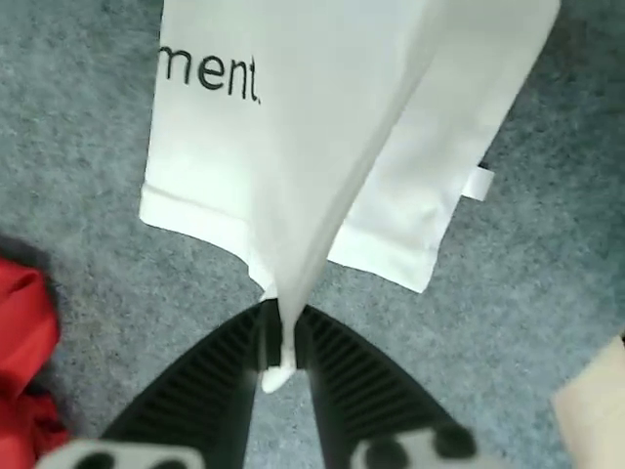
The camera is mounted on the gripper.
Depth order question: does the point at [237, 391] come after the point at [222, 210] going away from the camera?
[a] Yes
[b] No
b
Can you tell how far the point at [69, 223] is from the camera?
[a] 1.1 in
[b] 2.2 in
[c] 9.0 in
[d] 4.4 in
c
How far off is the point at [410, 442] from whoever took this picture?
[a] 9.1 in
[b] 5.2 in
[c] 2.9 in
c
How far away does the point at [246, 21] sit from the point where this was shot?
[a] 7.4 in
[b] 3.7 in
a
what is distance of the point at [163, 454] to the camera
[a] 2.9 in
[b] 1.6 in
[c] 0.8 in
a
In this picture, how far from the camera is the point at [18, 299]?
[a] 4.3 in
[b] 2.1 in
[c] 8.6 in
c
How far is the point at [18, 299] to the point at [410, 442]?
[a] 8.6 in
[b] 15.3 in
a
